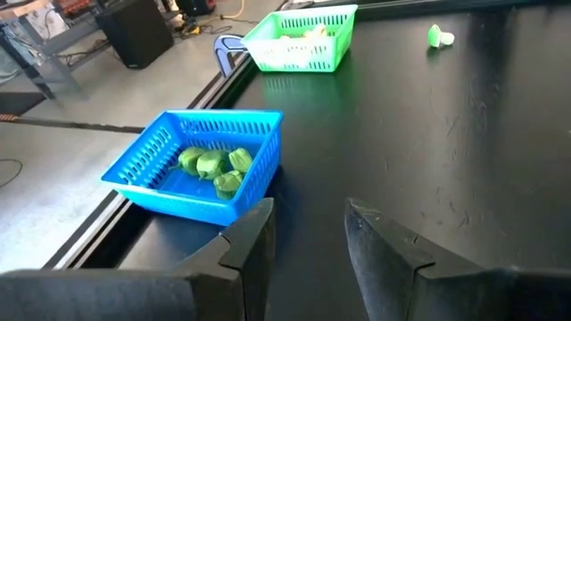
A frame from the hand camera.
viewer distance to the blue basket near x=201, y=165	29.7 cm
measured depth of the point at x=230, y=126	30.6 cm
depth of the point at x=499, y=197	22.6 cm
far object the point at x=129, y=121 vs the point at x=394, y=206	The point at x=129, y=121
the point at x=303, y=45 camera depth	40.1 cm
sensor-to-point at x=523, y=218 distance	21.0 cm
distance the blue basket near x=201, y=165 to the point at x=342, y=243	16.1 cm
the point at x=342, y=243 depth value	22.8 cm
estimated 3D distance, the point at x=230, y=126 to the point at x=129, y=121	245.2 cm
